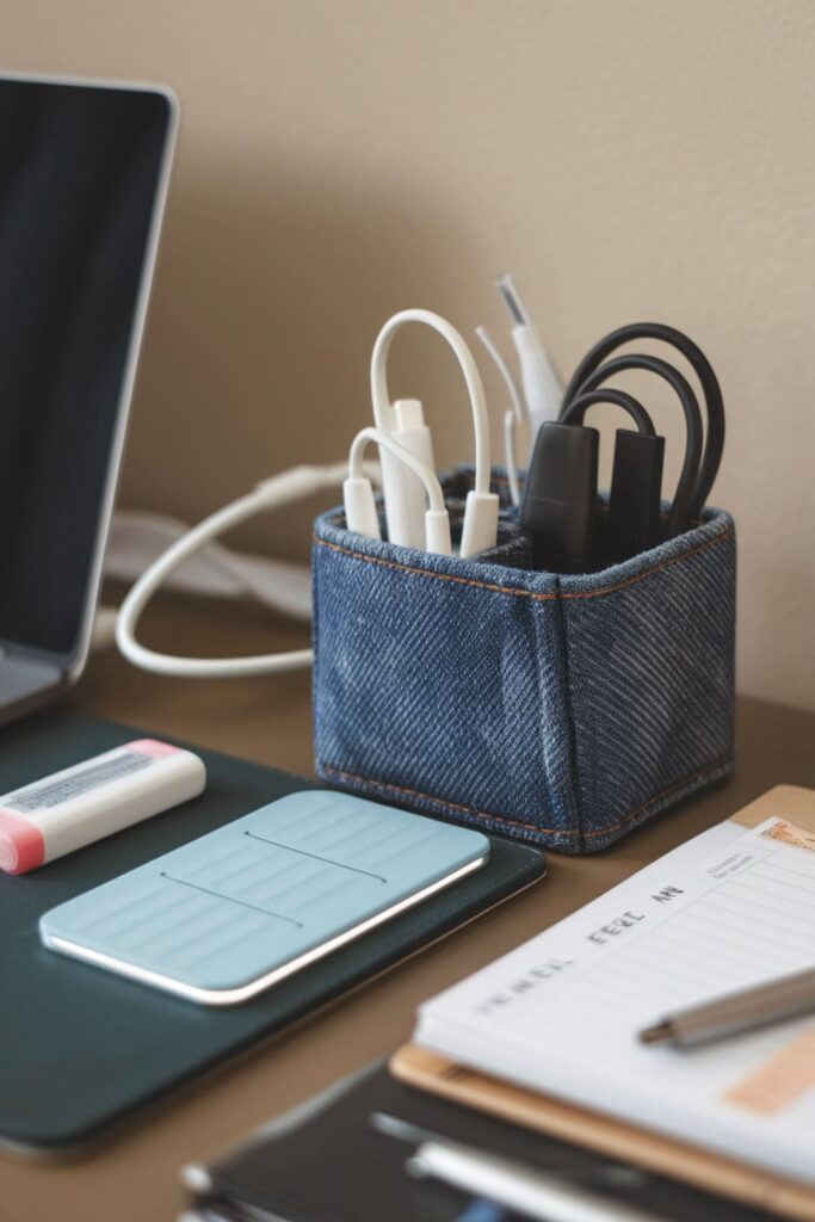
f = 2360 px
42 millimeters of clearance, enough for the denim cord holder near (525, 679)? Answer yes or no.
no
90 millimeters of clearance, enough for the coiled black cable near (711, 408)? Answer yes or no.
yes
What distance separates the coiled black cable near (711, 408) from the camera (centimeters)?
about 67 centimeters
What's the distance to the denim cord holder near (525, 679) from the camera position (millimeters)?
about 643 millimeters
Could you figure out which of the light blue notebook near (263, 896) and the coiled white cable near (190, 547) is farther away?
the coiled white cable
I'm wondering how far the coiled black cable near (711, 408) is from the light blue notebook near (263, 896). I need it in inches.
about 7 inches
